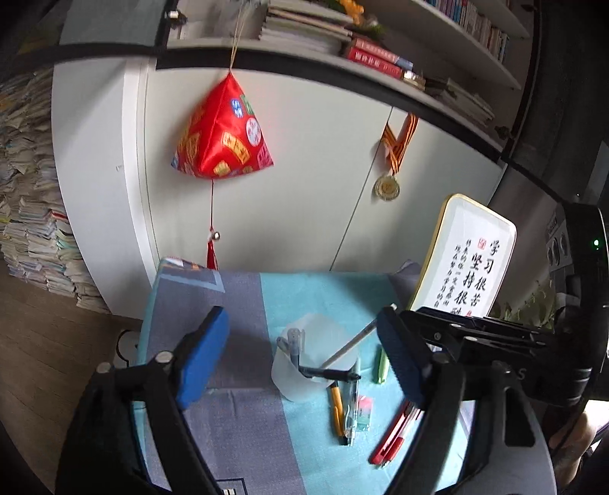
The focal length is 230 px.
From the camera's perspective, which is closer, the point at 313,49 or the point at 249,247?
the point at 313,49

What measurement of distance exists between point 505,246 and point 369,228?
38.4 cm

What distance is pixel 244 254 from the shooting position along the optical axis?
0.622 m

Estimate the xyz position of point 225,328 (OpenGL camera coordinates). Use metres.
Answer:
(-0.041, -0.040, -0.108)

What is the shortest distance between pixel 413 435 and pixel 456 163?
65.8cm

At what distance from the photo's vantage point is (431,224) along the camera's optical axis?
0.676 metres

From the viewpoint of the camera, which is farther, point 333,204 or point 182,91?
point 333,204

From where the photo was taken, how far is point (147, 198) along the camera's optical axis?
0.456 meters

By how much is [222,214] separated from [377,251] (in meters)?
0.468

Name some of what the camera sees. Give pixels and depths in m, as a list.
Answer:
- medal (387, 187): 0.544 m
- green eraser (364, 415): 0.226 m
- yellow pen (337, 411): 0.230 m
- translucent white cup (305, 361): 0.196 m
- red hanging ornament (225, 137): 0.299 m

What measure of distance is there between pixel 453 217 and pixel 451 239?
0.033m

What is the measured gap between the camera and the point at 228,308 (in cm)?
31.6

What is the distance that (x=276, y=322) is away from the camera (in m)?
0.320

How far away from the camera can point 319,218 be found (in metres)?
0.590

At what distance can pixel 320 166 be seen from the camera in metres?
0.498

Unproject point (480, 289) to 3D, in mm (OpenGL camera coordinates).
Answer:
(312, -73, -327)

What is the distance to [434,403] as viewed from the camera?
1.94 inches
